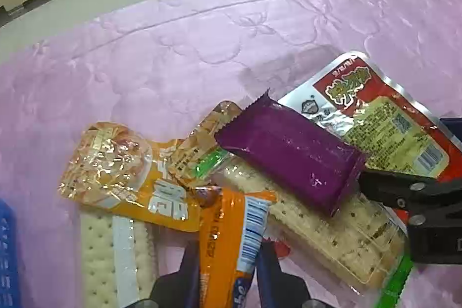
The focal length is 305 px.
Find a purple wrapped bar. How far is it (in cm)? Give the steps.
Pixel: (292, 154)
Opposite edges: (240, 113), (353, 192)
Size in pixels = sqrt((353 - 240)**2 + (192 - 113)**2) = 138 px
Real size ~ 7.8 cm
Distance = focal length * real size / size in pixels = 305 * 7.8 / 138 = 17.2 cm
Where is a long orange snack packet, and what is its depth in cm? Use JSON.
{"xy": [221, 282], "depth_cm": 9.8}
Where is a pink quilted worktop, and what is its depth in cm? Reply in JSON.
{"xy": [135, 57], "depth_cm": 23.7}
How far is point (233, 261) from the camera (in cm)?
10.2
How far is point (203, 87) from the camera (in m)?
0.22
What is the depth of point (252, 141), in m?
0.17
